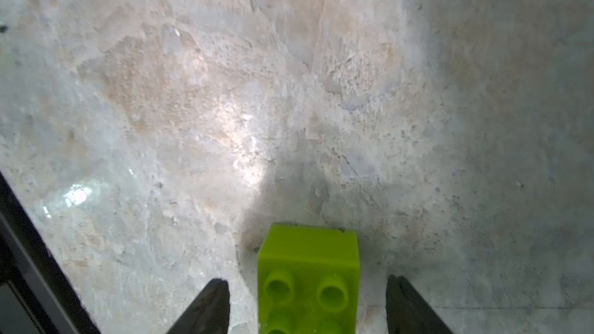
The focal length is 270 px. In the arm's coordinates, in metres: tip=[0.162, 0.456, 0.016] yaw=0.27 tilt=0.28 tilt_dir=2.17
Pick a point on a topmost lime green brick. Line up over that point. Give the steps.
Topmost lime green brick: pixel (307, 259)
Spot straight below the gripper: (304, 292)
Gap right in the picture ≈ 0.002 m
Gap up in the picture ≈ 0.017 m
Picture right, in the arm's axes = (cos(yaw), sin(yaw)) = (cos(0.27), sin(0.27)) = (0.964, 0.267)
Picture up, in the arm's axes = (-sin(yaw), cos(yaw)) = (-0.267, 0.964)
Move = gap right * picture right + gap up * picture up = 0.002 * (0.964, 0.267) + 0.017 * (-0.267, 0.964) = (-0.003, 0.017) m
Target = tip + move = (0.162, 0.456) + (-0.003, 0.017) = (0.159, 0.473) m
Distance to move = sqrt((-0.003)^2 + 0.017^2) = 0.017 m
Already lined up (within 0.02 m)? 0.017 < 0.02, so yes
